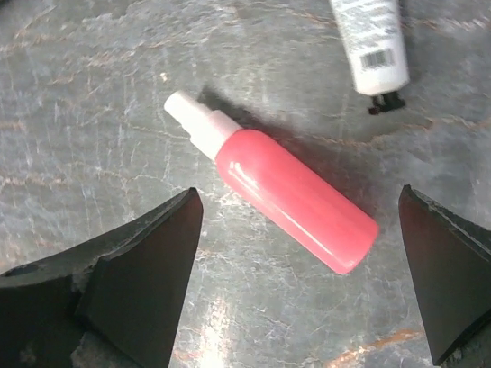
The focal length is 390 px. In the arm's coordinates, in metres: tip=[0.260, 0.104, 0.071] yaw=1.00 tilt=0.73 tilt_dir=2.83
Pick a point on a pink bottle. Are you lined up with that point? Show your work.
Pink bottle: at (267, 175)
Where the gripper would land if lowered vertically: (327, 163)
Gap right in the image ~ -0.023 m
Gap up in the image ~ -0.001 m
Image right, in the arm's axes = (cos(yaw), sin(yaw)) = (cos(1.00), sin(1.00)) = (0.540, 0.841)
Image up, in the arm's axes = (-sin(yaw), cos(yaw)) = (-0.841, 0.540)
Move = gap right * image right + gap up * image up = -0.023 * (0.540, 0.841) + (-0.001) * (-0.841, 0.540) = (-0.012, -0.020) m
Goal = tip + move = (0.260, 0.104) + (-0.012, -0.020) = (0.248, 0.084) m
Length of the move = sqrt((-0.012)**2 + (-0.020)**2) = 0.023 m
Lined up (within 0.02 m)? 0.023 >= 0.02, so no
